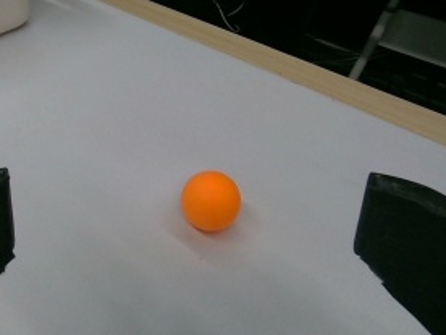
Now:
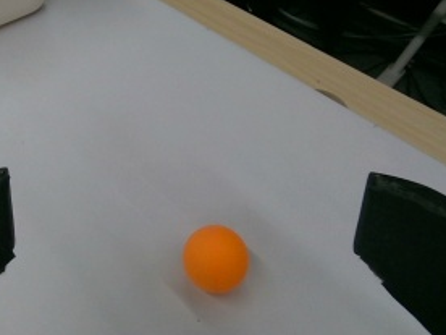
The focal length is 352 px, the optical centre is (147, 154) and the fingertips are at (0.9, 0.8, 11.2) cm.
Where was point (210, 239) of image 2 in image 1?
[205, 179]
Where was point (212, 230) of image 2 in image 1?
[206, 174]
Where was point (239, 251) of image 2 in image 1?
[234, 192]
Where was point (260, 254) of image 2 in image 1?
[250, 202]
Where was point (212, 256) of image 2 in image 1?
[208, 191]
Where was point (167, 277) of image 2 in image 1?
[166, 225]
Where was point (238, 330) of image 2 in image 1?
[237, 262]
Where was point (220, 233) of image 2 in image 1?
[213, 175]
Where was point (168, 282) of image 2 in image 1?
[167, 228]
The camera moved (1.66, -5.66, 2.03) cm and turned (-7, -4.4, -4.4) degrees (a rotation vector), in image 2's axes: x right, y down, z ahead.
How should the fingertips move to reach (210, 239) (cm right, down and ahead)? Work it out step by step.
Match in image 1: (205, 179)
Lens distortion: small
Corrected for the turn = (205, 179) rotated by (7, 4.4, 4.4) degrees = (233, 142)
Shift in y = 142 − 239 = -97 px
Pixels from centre = 142 − 154 = -12 px
Depth = (focal length × move down − pixels from centre × move ahead) ÷ shift = (352 × (-5.66) − (-12) × 2.03) ÷ (-97) = (-1992.32 − (-24.36)) ÷ (-97) = -1967.96 ÷ (-97) = 20.3 cm
Right of the camera = (x − centre x) × depth ÷ focal length = (210 − 147) × 20.3 ÷ 352 = 3.6 cm
Down from the camera = (y − centre y) × depth ÷ focal length = (239 − 154) × 20.3 ÷ 352 = 4.9 cm
Offset = (right, down, depth) − fingertips = (3.6, 4.9, 20.3) − (0.9, 0.8, 11.2) = (2.7, 4.1, 9.1) cm
Would closing now pinch that exact spot? no
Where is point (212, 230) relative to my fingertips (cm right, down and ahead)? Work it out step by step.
Match in image 1: (206, 174)
Lens distortion: small
Corrected for the turn = (206, 174) rotated by (7, 4.4, 4.4) degrees = (234, 137)
Shift in y = 137 − 230 = -93 px
Pixels from centre = 137 − 154 = -17 px
Depth = (focal length × move down − pixels from centre × move ahead) ÷ shift = (352 × (-5.66) − (-17) × 2.03) ÷ (-93) = (-1992.32 − (-34.51)) ÷ (-93) = -1957.81 ÷ (-93) = 21.1 cm
Right of the camera = (x − centre x) × depth ÷ focal length = (212 − 147) × 21.1 ÷ 352 = 3.9 cm
Down from the camera = (y − centre y) × depth ÷ focal length = (230 − 154) × 21.1 ÷ 352 = 4.6 cm
Offset = (right, down, depth) − fingertips = (3.9, 4.6, 21.1) − (0.9, 0.8, 11.2) = (3.0, 3.8, 9.9) cm
Would closing now pinch that exact spot? no
